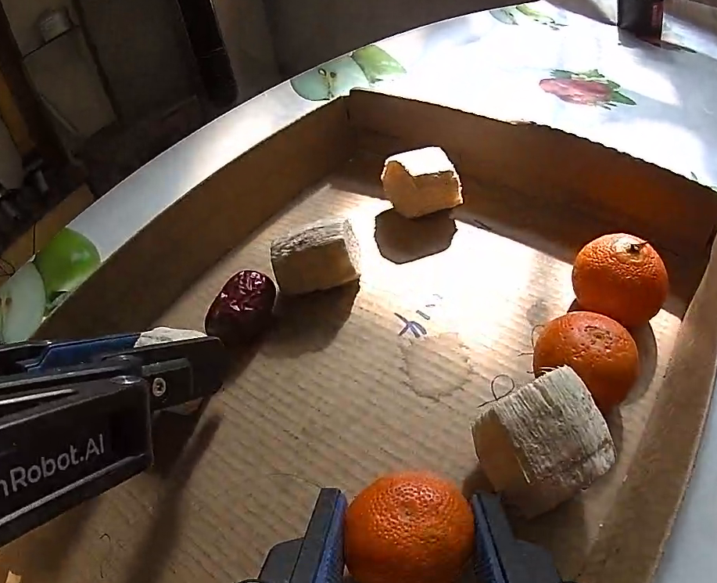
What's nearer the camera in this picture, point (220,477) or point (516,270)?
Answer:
Point (220,477) is closer.
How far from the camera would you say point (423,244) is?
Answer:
20.0 cm or so.
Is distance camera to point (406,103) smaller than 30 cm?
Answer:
yes
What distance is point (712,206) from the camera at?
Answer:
Depth: 15.3 cm.
